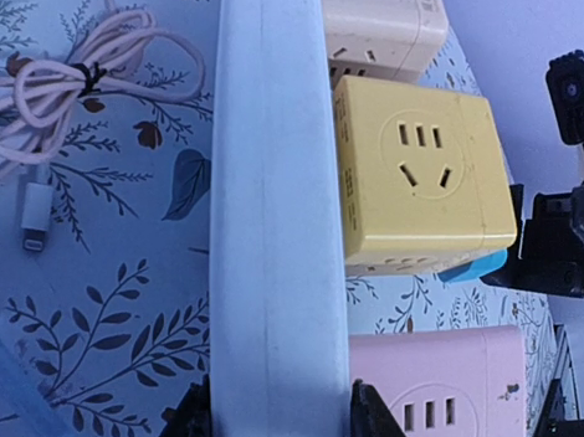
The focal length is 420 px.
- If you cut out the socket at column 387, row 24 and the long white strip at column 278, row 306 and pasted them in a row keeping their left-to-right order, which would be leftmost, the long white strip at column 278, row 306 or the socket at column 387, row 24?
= the long white strip
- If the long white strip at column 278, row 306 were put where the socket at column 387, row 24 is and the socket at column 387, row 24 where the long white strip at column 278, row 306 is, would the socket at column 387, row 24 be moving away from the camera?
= no
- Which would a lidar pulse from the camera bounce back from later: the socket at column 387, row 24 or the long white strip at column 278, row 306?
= the socket
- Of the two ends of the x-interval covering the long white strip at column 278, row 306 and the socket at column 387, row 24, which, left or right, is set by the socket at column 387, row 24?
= right
